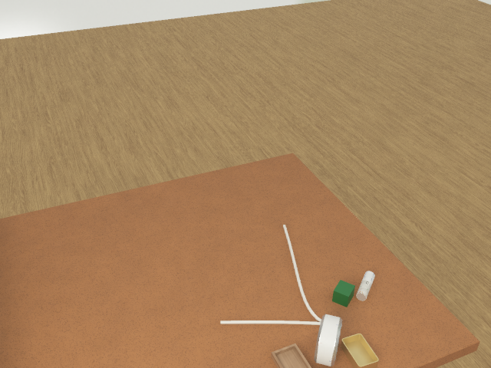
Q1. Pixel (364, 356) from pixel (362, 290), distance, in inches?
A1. 6

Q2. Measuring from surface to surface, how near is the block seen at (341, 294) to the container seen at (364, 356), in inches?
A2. 3

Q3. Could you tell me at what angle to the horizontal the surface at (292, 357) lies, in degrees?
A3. 0

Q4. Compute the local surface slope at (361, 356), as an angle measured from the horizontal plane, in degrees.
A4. 0

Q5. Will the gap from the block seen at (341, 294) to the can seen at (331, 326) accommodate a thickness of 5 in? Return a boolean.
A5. false

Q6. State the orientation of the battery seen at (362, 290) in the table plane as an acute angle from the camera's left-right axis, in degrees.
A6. 64

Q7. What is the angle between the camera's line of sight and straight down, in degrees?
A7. 56

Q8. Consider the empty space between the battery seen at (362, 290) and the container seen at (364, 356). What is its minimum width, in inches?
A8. 4

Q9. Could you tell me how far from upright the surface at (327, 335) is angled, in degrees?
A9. 59

